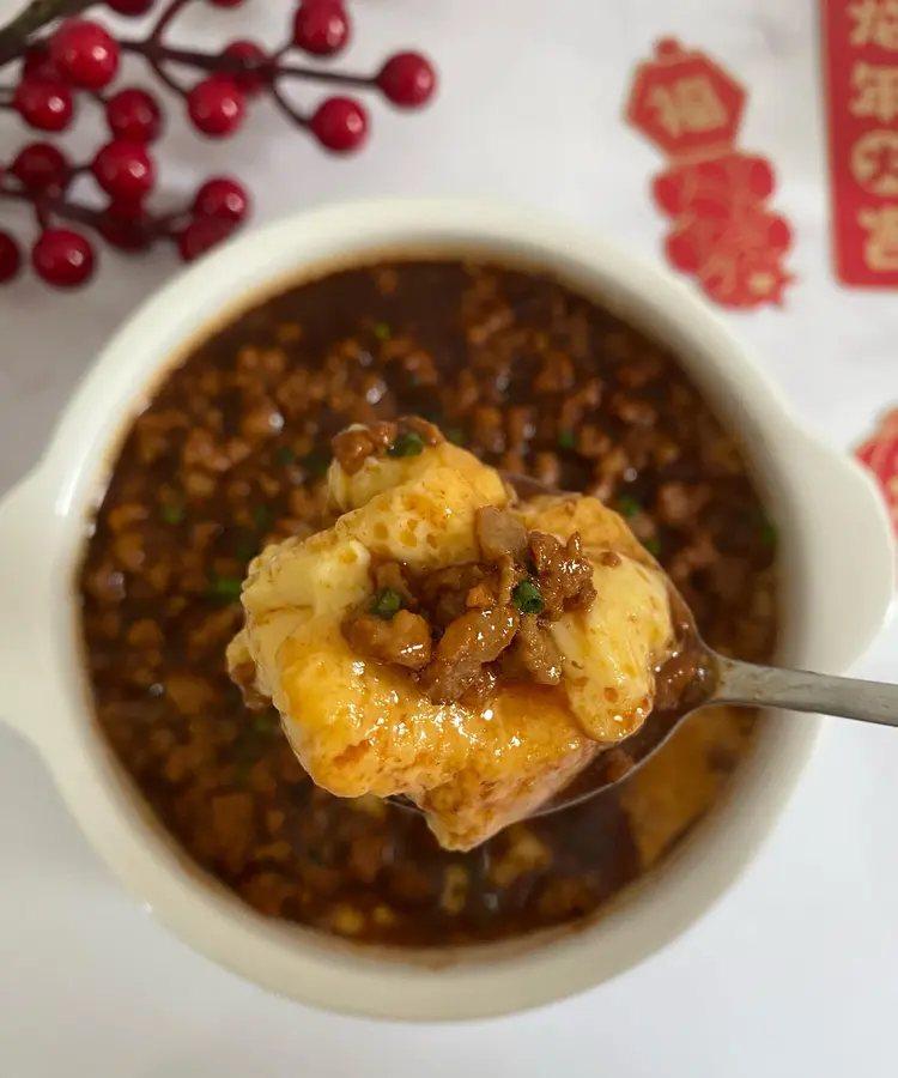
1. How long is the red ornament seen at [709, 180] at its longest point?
about 6.0 cm
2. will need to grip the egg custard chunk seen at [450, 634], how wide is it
about 6.6 cm
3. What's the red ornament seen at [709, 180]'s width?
about 2.5 cm
